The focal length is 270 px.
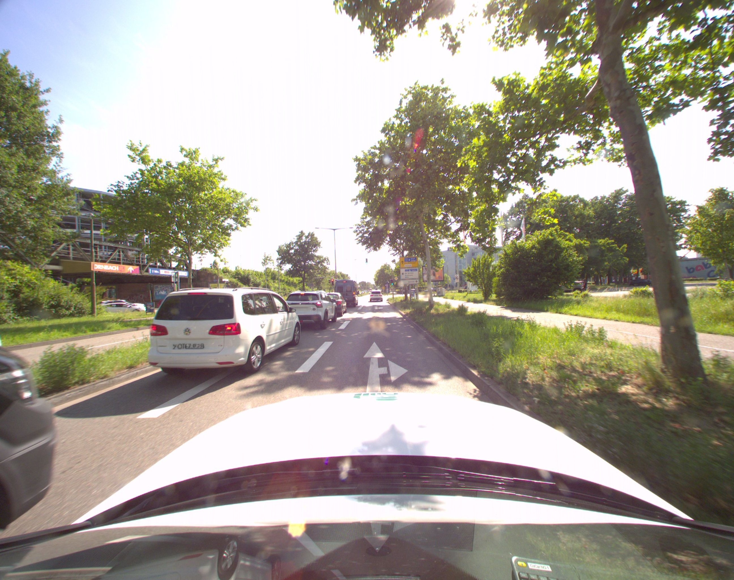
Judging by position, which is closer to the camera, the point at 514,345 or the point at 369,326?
the point at 514,345

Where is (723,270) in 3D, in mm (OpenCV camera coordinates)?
(19253, -976, 15025)

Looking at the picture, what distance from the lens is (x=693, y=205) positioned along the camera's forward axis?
15279mm

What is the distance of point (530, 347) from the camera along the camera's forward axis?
5.10m

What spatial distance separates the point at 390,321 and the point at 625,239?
7811 cm

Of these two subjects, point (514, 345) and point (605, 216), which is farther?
point (605, 216)

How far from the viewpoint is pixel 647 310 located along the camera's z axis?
36.2 feet

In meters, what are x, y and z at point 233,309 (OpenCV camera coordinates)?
(-2.42, 0.36, 4.81)

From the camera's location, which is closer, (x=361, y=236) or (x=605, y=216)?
(x=361, y=236)

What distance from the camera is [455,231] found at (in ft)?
62.0

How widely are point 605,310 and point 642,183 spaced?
1222 centimetres

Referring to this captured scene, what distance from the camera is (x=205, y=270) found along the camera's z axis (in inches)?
2042

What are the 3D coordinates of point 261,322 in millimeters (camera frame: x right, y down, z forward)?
(-2260, 677, 5595)

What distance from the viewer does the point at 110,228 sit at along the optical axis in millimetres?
19872

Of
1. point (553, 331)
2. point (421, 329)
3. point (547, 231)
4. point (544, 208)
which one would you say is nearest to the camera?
point (544, 208)

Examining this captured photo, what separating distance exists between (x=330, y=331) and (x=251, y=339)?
537 cm

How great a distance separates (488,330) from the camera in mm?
6403

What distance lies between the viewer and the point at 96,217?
1891 cm

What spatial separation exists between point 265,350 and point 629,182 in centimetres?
649

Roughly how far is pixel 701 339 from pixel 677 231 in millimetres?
13786

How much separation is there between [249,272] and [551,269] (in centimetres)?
5467

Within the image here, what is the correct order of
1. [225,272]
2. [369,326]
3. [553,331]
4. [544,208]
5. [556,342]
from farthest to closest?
[225,272]
[369,326]
[553,331]
[544,208]
[556,342]

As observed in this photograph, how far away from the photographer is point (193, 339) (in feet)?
15.3
